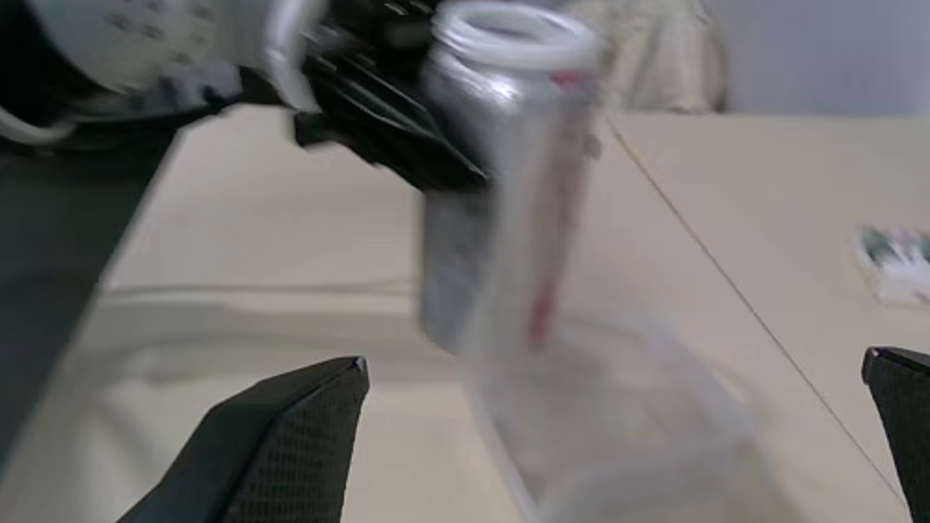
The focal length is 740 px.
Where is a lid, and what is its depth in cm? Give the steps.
Location: (486, 32)
Endpoints: (434, 24), (598, 47)
Size in pixels = √((598 - 434)² + (47 - 24)²) = 166 px
Physical size ≈ 5.5 cm
Depth = focal length × physical size / size in pixels = 740 × 5.5 / 166 = 24.5 cm
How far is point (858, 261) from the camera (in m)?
0.52
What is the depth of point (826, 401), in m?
0.39
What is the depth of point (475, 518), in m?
0.30
